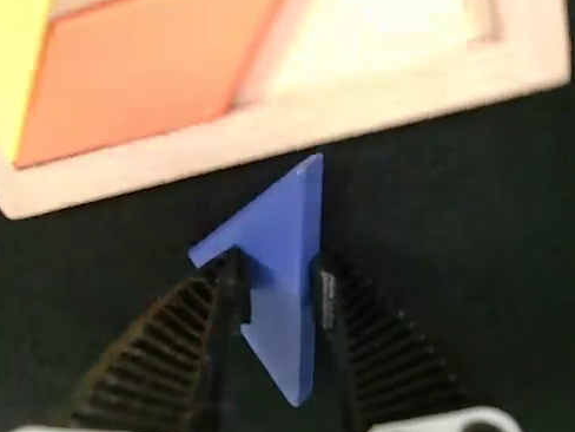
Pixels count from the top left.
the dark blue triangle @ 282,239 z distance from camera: 12.3 centimeters
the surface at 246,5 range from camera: 9.9 centimeters
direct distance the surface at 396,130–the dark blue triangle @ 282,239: 3.5 centimeters
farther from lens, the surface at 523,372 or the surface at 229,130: the surface at 523,372
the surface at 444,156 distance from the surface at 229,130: 4.8 centimeters
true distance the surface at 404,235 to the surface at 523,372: 5.6 centimeters
